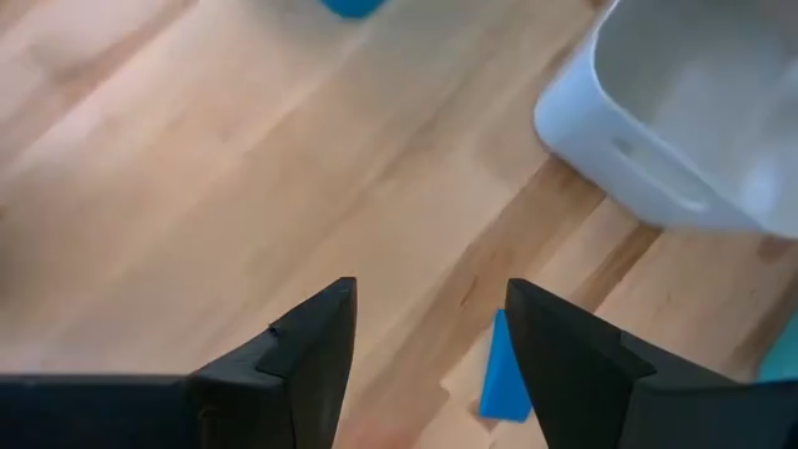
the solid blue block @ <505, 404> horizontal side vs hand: Right
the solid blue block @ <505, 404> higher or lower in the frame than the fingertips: Lower
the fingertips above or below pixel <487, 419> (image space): Above
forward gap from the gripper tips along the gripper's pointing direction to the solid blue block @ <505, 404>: 9.8 cm
